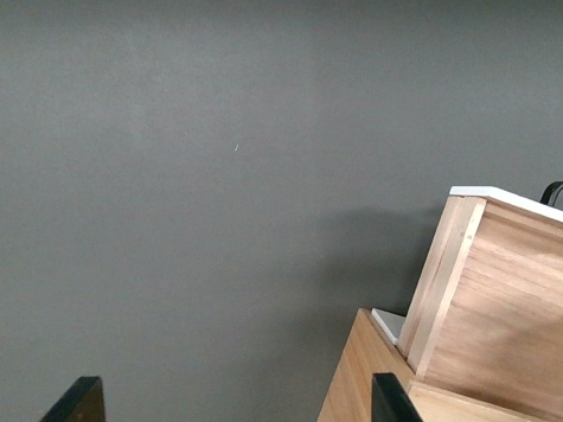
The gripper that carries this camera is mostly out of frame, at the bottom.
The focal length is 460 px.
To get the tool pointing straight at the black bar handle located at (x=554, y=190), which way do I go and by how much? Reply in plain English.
That's 27.9 cm to the right and 7.7 cm up.
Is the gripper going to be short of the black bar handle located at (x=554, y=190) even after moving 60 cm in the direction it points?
No.
